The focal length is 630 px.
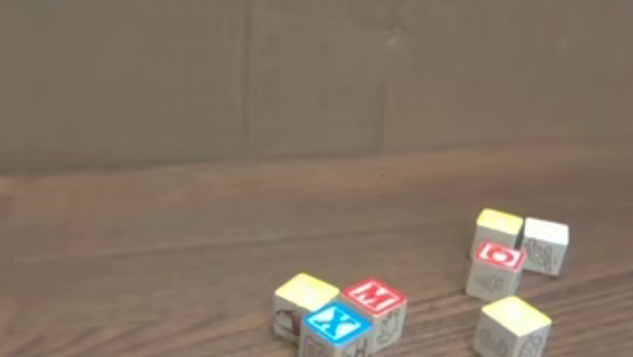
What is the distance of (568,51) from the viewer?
711 mm

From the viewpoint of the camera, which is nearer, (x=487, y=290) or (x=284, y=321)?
(x=284, y=321)

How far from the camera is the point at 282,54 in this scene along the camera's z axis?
2.015 feet

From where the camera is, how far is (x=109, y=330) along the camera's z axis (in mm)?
370

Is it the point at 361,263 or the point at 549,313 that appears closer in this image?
the point at 549,313

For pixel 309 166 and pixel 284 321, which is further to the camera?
pixel 309 166

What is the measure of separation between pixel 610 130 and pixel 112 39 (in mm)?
569

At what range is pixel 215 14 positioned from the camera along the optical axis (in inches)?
22.87

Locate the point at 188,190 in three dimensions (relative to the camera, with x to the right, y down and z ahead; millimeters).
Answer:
(-117, 11, 562)

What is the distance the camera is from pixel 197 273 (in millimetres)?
439

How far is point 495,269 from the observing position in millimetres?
429

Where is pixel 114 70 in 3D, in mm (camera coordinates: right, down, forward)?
(-185, -98, 571)

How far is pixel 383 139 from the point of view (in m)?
0.682

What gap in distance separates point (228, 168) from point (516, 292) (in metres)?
0.295

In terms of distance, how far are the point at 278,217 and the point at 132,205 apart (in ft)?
0.413

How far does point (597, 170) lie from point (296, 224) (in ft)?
1.147

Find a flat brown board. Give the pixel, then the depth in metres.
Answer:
[29, 27], 0.537 metres

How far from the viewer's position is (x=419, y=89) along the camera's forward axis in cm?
67.4
